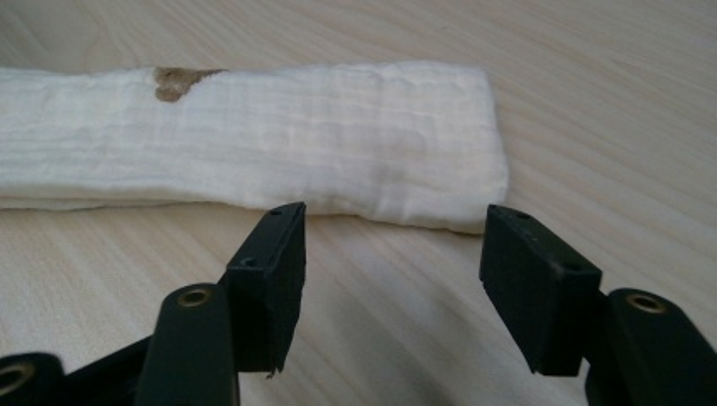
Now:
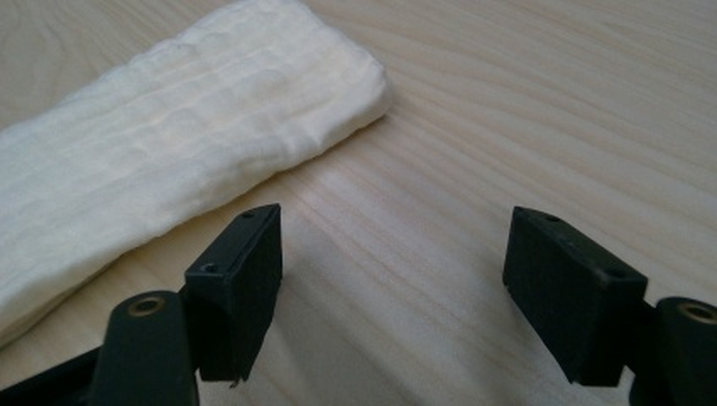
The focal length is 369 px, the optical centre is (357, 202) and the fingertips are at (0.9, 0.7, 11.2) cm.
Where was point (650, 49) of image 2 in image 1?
[652, 87]
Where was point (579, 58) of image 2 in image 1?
[588, 92]
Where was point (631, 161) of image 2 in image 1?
[628, 187]
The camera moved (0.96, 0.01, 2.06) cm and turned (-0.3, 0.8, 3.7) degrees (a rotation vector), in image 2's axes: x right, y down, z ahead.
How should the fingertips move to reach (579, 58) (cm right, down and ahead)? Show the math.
In image 1: (588, 92)
Lens distortion: small
Without the rotation = (588, 92) rotated by (0.3, -0.8, -3.7) degrees = (574, 76)
Shift in y = 76 - 58 = 18 px
Pixels from centre = 76 - 202 = -126 px
Depth = (focal length * move down - pixels from centre * move ahead) / shift = (369 * 0.01 - (-126) * 2.06) / 18 = (3.69 - (-259.56)) / 18 = 263.25 / 18 = 14.6 cm
Right of the camera = (x - centre x) * depth / focal length = (579 - 357) * 14.6 / 369 = 8.8 cm
Down from the camera = (y - centre y) * depth / focal length = (58 - 202) * 14.6 / 369 = -5.7 cm
From the fingertips = (right, down, depth) - fingertips = (8.8, -5.7, 14.6) - (0.9, 0.7, 11.2) = (7.9, -6.4, 3.4) cm
If I closed now, would that point be between the fingertips? no
